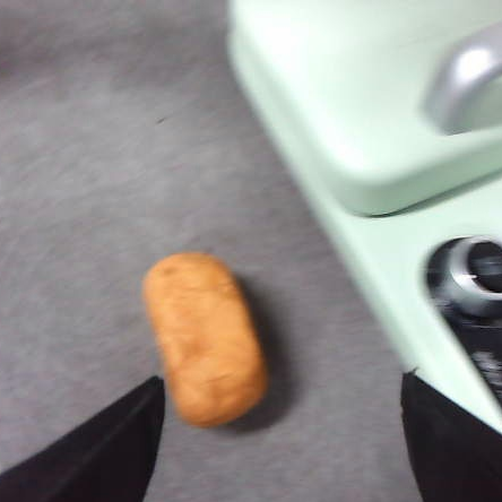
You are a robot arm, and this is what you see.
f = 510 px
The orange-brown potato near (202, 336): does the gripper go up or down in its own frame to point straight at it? down
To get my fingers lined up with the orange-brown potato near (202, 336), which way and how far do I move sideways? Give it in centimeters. 3.8 cm to the left
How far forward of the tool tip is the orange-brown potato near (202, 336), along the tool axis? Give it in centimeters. about 10.8 cm
